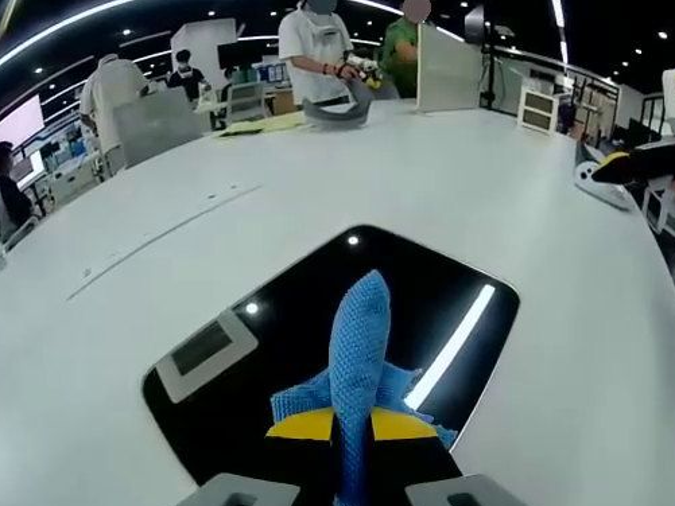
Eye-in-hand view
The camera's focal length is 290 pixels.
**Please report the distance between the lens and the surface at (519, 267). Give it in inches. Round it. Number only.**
8

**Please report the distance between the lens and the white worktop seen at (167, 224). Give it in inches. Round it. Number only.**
12

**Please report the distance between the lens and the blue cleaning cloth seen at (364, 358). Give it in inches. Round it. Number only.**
4

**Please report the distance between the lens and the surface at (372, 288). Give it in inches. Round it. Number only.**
5

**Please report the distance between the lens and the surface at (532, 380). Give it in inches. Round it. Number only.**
5

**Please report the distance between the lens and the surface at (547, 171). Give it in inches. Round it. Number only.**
18

